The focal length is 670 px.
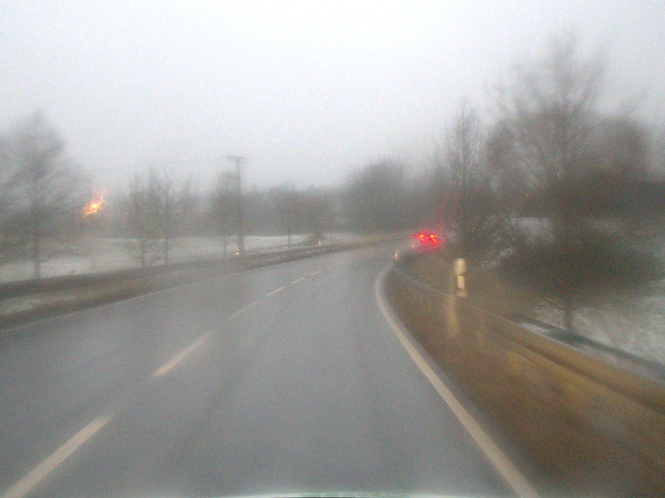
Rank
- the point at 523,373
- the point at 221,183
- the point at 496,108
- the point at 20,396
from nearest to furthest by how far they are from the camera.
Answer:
the point at 20,396 → the point at 523,373 → the point at 496,108 → the point at 221,183

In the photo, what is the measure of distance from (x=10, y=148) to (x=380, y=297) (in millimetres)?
12446

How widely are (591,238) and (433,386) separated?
12.2 m

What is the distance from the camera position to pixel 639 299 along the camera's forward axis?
16.2 m

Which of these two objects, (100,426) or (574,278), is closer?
(100,426)

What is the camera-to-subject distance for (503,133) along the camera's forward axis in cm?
1922

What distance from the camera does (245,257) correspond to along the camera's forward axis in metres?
34.9

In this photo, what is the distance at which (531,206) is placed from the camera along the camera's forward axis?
62.5 feet

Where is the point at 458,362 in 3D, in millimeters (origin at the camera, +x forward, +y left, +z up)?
(9314, -1742, -1492)

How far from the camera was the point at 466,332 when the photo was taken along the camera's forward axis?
11719mm

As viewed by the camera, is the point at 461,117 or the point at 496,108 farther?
the point at 461,117

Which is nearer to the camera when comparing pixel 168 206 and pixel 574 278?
pixel 574 278

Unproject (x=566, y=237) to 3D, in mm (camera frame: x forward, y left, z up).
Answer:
(16560, -5735, 280)

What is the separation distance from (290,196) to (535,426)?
58.5 meters

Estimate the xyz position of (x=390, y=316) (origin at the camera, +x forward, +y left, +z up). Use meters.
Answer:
(15.12, -1.30, -1.44)

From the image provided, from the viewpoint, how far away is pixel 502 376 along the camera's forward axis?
330 inches

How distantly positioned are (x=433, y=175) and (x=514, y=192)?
15480 millimetres

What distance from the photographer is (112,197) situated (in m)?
35.1

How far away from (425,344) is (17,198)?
15121 millimetres

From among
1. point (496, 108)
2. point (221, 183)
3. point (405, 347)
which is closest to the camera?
point (405, 347)

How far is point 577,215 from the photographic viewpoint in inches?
695

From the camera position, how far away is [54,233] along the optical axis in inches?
2124

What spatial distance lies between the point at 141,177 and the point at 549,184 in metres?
24.3
